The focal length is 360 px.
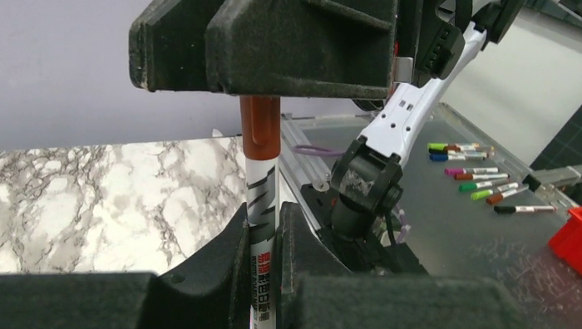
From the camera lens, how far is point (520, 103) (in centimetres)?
217.2

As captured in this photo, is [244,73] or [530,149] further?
[530,149]

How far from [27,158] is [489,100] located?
250.1 cm

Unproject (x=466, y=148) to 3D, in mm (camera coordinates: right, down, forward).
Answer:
(392, -36, 810)

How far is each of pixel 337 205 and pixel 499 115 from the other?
222.3 cm

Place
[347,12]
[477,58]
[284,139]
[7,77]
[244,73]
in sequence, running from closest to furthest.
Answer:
1. [244,73]
2. [347,12]
3. [7,77]
4. [284,139]
5. [477,58]

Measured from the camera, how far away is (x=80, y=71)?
1.742 feet

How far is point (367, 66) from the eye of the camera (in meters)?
0.11

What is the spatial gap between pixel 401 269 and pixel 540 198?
0.42 meters

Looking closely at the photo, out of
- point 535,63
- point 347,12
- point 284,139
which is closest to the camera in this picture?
point 347,12

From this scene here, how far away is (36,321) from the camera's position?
0.103 ft

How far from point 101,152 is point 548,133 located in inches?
91.73

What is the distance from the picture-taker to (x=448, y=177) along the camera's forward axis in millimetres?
716

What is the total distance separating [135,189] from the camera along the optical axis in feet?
1.70

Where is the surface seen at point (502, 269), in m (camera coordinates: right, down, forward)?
(0.322, 0.160, 0.547)

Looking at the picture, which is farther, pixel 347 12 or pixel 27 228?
pixel 27 228

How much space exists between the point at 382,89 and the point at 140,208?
1.488 ft

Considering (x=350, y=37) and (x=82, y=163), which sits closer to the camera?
(x=350, y=37)

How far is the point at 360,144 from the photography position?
445 millimetres

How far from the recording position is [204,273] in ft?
0.25

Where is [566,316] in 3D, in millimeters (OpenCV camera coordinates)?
(385, 213, 503)

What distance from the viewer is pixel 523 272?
55.1 centimetres

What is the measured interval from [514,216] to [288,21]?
0.72m
